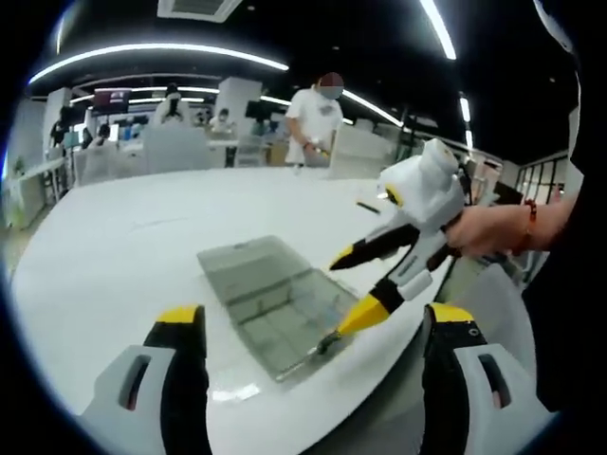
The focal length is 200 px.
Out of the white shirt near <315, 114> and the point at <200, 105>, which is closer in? The white shirt near <315, 114>.
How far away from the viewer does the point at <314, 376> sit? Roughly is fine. 0.19m.
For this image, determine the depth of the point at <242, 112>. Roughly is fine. 4.15m.
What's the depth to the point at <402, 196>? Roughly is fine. 0.17m.
